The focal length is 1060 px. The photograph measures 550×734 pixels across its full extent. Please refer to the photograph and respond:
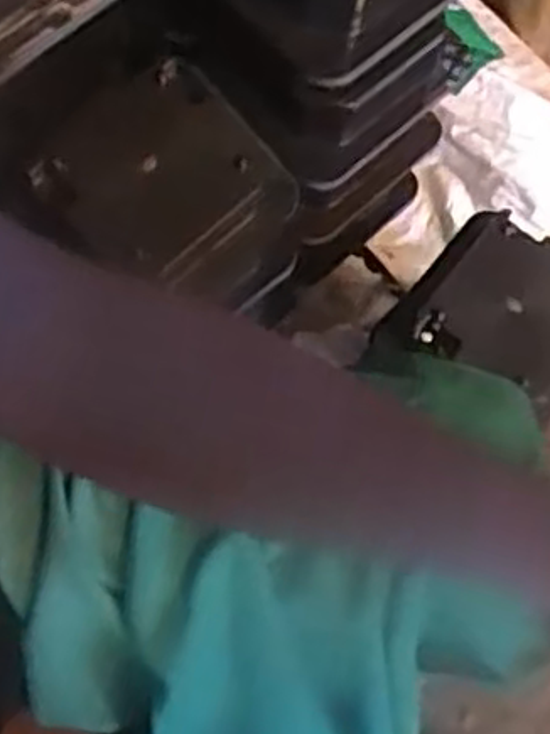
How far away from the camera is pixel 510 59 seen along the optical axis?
0.951m

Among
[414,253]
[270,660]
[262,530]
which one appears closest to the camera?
[262,530]

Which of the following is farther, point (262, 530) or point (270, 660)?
point (270, 660)

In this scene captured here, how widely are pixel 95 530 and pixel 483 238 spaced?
39.2 cm

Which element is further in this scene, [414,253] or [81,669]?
[414,253]

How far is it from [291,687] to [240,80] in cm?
37.1

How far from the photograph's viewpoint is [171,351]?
1.346 ft

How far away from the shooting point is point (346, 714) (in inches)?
19.96

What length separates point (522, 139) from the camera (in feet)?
2.956

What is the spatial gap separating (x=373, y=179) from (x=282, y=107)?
138mm

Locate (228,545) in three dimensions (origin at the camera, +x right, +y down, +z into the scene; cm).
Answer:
(-1.9, 7.4, 46.2)

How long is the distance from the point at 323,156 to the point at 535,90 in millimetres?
318

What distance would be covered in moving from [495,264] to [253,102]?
8.09 inches

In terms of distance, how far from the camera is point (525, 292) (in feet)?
2.403

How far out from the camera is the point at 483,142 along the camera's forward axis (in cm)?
92.0

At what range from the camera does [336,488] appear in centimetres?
42.7

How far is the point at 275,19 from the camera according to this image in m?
0.572

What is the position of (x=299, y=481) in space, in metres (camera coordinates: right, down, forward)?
(0.010, 0.044, 0.424)

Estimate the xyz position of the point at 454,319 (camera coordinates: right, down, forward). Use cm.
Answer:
(12.2, -3.3, 72.7)

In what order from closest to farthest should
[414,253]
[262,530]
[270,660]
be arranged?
[262,530] < [270,660] < [414,253]

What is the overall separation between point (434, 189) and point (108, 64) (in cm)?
40.5

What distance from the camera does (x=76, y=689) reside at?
49.2cm
